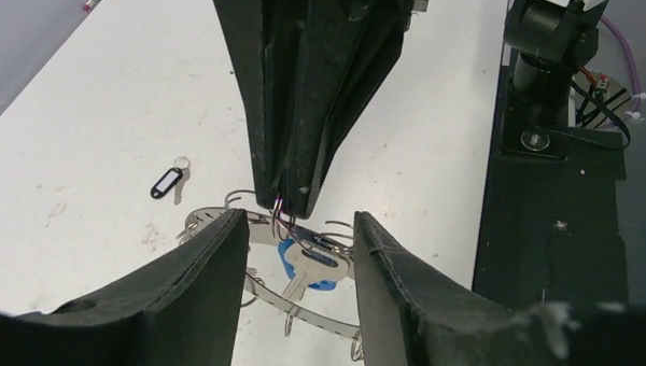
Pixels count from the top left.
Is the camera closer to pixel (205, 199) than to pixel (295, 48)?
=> No.
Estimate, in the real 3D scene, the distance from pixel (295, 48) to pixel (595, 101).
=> Estimated: 53.0 cm.
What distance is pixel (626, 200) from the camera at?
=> Around 47.5 cm.
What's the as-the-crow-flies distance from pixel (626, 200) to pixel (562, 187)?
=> Estimated: 6.0 cm.
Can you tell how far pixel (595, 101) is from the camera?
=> 55.2 cm, roughly.
